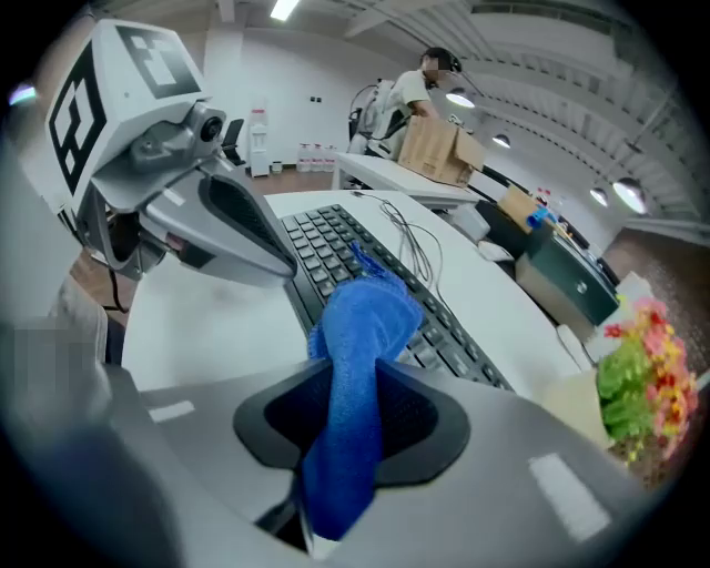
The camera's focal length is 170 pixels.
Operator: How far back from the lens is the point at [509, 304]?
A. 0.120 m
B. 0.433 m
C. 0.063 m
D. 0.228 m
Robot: D.
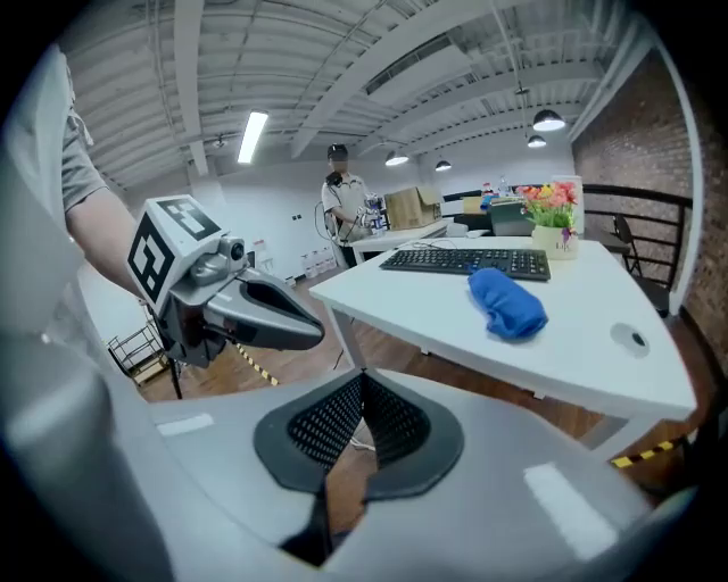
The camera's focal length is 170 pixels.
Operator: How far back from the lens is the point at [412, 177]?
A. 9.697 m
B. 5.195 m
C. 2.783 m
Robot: B.
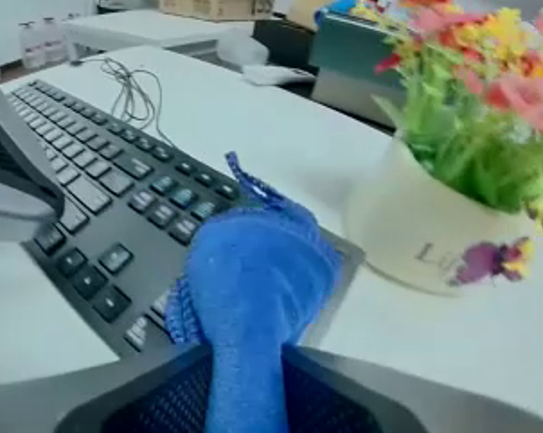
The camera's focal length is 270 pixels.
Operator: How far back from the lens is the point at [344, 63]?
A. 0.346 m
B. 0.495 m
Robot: A.
